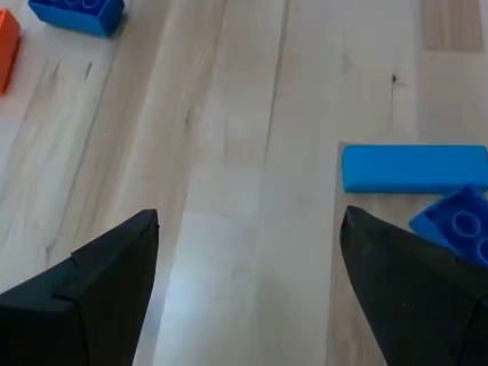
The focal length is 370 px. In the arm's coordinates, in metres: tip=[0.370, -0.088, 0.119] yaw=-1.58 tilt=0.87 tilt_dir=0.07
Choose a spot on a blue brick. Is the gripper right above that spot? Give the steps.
Blue brick: at (463, 223)
Going straight down, the gripper lands at: (252, 293)
Offset right in the image ≈ 0.107 m
Offset up in the image ≈ 0.026 m
Image right, in the arm's axes = (cos(yaw), sin(yaw)) = (cos(-1.58), sin(-1.58)) = (-0.009, -1.000)
Image up, in the arm's axes = (-sin(yaw), cos(yaw)) = (1.000, -0.009)
Move = offset right × image right + offset up × image up = 0.107 × (-0.009, -1.000) + 0.026 × (1.000, -0.009) = (0.025, -0.107) m
New position = tip + move = (0.370, -0.088) + (0.025, -0.107) = (0.395, -0.195) m
Length of the move = √(0.025² + (-0.107)²) = 0.110 m
Lined up (within 0.02 m)? 0.110 ≥ 0.02, so no
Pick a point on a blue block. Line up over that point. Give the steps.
Blue block: at (77, 5)
Going straight down, the gripper lands at: (252, 293)
Offset right in the image ≈ -0.119 m
Offset up in the image ≈ 0.203 m
Image right, in the arm's axes = (cos(yaw), sin(yaw)) = (cos(-1.58), sin(-1.58)) = (-0.009, -1.000)
Image up, in the arm's axes = (-sin(yaw), cos(yaw)) = (1.000, -0.009)
Move = offset right × image right + offset up × image up = -0.119 × (-0.009, -1.000) + 0.203 × (1.000, -0.009) = (0.204, 0.117) m
New position = tip + move = (0.370, -0.088) + (0.204, 0.117) = (0.574, 0.029) m
Length of the move = √(0.204² + 0.117²) = 0.235 m
Lined up to begin with (within 0.02 m)? 0.235 ≥ 0.02, so no
